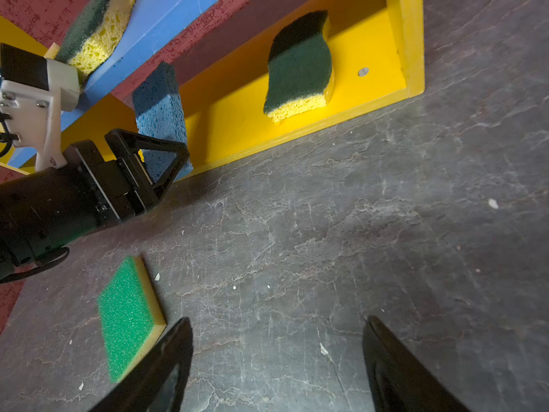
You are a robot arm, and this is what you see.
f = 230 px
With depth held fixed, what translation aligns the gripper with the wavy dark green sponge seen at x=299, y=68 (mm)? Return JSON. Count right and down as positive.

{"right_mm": 24, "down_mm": -96}

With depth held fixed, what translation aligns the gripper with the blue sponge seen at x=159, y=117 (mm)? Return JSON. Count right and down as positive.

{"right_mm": -135, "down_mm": -49}

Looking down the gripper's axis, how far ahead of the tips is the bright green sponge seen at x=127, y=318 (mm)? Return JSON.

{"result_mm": 111}

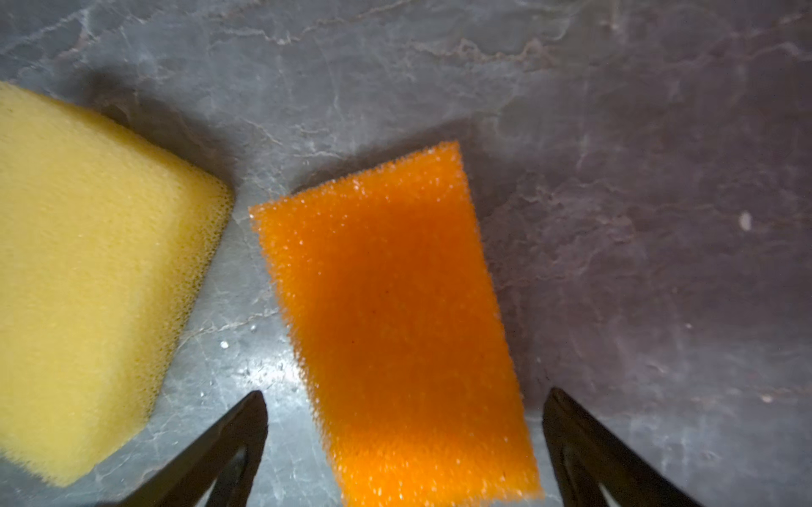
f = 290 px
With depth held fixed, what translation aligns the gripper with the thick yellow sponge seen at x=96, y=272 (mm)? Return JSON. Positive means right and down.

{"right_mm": -97, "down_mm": -41}

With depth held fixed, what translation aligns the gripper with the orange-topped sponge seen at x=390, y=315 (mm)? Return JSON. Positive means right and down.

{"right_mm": -4, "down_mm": -25}

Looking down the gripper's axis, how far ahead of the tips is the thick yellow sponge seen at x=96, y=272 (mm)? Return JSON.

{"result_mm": 14}

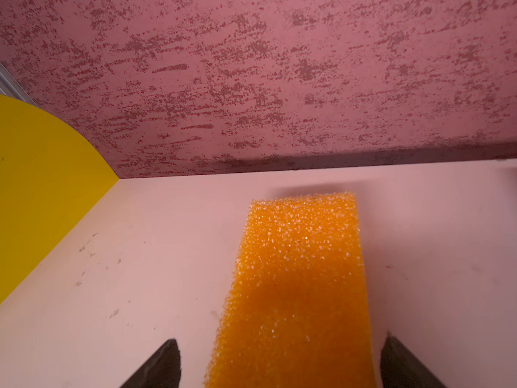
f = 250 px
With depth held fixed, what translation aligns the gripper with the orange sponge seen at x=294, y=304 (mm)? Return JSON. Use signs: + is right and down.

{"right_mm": 8, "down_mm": -1}

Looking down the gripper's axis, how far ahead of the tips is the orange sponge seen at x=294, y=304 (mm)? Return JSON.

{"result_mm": 24}

